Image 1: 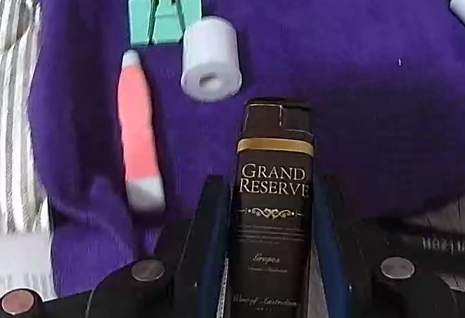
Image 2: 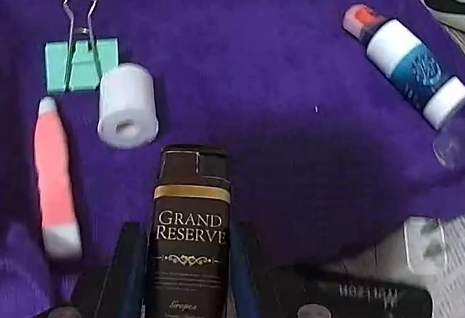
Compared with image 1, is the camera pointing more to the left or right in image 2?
right

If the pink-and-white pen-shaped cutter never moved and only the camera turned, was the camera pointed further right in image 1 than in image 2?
no

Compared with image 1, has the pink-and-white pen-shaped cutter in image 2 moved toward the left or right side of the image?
left

